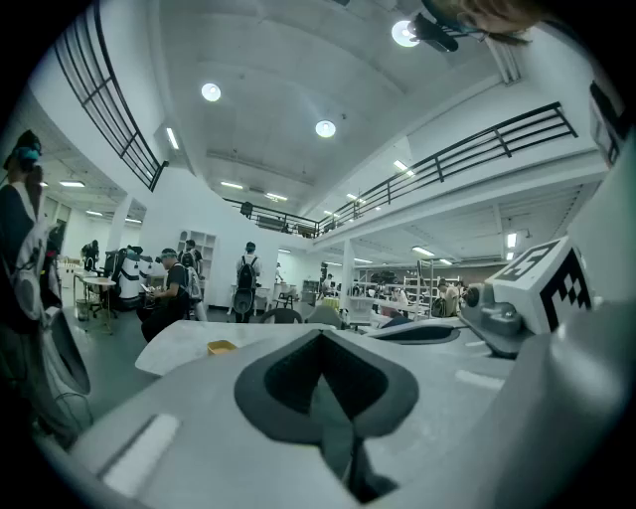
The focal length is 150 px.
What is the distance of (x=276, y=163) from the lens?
5551mm

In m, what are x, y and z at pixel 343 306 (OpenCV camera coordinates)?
(0.662, 1.384, 3.979)

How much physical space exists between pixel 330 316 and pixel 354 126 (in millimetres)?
5017

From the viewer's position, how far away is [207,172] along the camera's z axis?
571.2cm

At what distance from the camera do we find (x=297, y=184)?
264.81 inches

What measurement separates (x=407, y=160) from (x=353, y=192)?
2.65 metres

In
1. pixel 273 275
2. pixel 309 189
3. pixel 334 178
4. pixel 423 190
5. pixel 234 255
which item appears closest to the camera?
pixel 423 190

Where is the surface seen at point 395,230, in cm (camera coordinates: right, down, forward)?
(166.3, -57.7, 307.1)

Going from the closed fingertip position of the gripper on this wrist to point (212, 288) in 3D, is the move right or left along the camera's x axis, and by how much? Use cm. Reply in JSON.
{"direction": "left", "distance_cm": 256.3}

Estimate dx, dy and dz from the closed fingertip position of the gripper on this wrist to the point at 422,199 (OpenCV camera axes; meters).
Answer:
(1.753, -1.025, 2.061)

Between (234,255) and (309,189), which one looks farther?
(309,189)

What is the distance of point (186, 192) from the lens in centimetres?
298.5

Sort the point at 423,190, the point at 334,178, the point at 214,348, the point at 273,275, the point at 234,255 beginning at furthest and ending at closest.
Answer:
the point at 334,178 > the point at 273,275 > the point at 234,255 > the point at 423,190 > the point at 214,348

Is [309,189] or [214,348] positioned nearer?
[214,348]

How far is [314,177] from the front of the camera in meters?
6.19

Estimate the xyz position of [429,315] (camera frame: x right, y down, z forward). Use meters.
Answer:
(2.120, 1.139, 2.394)

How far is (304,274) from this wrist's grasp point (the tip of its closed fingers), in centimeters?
627.9

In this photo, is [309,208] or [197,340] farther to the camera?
[309,208]

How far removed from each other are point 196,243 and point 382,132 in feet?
17.88

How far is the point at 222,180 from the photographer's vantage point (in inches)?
256.63

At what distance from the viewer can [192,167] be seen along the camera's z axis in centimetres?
435.0

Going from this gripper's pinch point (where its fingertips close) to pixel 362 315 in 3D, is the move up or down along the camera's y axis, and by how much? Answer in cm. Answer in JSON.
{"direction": "down", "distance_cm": 106.2}

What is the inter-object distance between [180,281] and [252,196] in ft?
24.84

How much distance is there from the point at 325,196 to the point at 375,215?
3644 millimetres

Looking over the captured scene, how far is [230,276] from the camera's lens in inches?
132.92

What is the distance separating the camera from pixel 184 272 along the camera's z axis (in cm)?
138.4

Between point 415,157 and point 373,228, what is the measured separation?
193.5 cm
